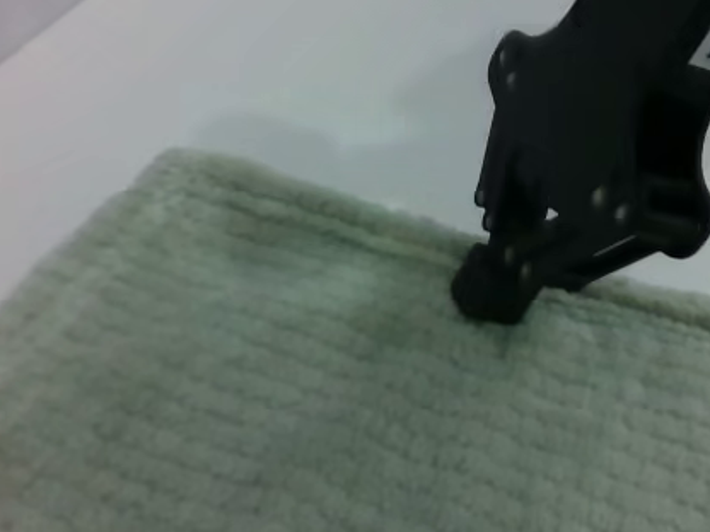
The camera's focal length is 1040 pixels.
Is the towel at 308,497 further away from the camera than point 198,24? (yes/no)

No.

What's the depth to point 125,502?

I'd say 25.6 centimeters.

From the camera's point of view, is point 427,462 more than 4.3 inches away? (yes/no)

Yes.

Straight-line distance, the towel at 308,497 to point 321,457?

approx 1.2 centimeters

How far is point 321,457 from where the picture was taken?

Around 26.8 centimeters.

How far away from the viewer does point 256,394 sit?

Estimated at 28.2 centimeters.

